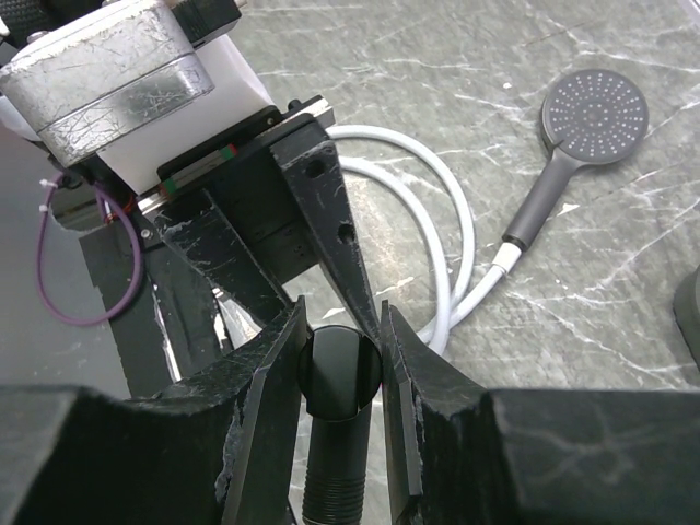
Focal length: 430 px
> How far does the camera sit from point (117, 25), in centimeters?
9.8 centimeters
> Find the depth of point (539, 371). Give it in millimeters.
459 millimeters
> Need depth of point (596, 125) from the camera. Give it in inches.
19.7 inches
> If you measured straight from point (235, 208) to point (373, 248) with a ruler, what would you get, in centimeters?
33.5 centimeters
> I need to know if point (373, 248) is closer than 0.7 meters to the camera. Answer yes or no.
yes
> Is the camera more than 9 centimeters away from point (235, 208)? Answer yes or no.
yes
